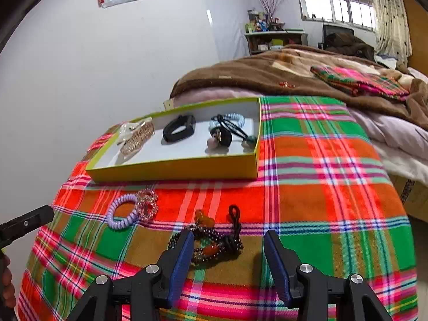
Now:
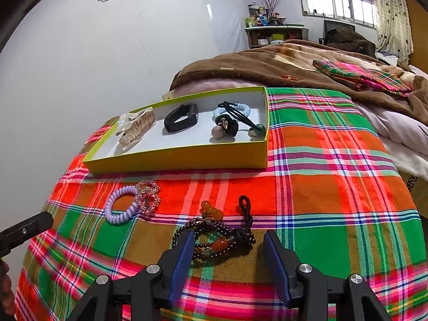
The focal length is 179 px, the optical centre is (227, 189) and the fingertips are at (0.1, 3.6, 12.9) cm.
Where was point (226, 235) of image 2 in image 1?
[216, 241]
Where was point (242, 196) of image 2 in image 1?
[232, 205]
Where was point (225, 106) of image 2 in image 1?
[219, 119]
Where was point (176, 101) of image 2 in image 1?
[175, 111]
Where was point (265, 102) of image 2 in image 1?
[259, 113]
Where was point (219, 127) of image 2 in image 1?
[214, 139]
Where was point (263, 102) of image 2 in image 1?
[257, 112]
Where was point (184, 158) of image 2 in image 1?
[180, 169]
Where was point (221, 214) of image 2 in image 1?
[212, 221]
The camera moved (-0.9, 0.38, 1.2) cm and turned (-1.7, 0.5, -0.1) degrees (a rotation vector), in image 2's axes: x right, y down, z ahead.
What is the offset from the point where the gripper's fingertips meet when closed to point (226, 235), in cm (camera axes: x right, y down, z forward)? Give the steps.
Match in image 1: (216, 241)
Lens distortion: small
Corrected for the turn = (216, 241) rotated by (1.7, -0.5, 0.1) degrees = (214, 235)
Shift in x = 214 - 226 = -12 px
Pixels from centre = 214 - 227 = -13 px
Depth = (focal length · move right - pixels from centre · move ahead) / shift = (179 · (-0.9) - (-13) · 1.2) / (-12) = (-161.1 - (-15.6)) / (-12) = -145.5 / (-12) = 12.1 cm
Right of the camera = (x - centre x) · depth / focal length = (226 - 227) · 12.1 / 179 = -0.1 cm
Down from the camera = (y - centre y) · depth / focal length = (235 - 189) · 12.1 / 179 = 3.1 cm
From the fingertips = (right, down, depth) - fingertips = (-0.1, 3.1, 12.1) - (0.1, 3.6, 12.9) = (-0.2, -0.5, -0.8) cm
Between the fingers? yes
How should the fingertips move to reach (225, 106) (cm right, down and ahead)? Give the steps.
Match in image 1: (219, 119)
Lens distortion: small
Corrected for the turn = (219, 119) rotated by (1.7, -0.5, 0.1) degrees = (217, 113)
Shift in x = 217 - 225 = -8 px, too small to triangulate
Depth ≈ 18.1 cm
Right of the camera ≈ -0.2 cm
Down from the camera ≈ -9.1 cm
From the fingertips = (right, down, depth) - fingertips = (-0.2, -9.1, 18.1) - (0.1, 3.6, 12.9) = (-0.3, -12.7, 5.2) cm
Between the fingers? no
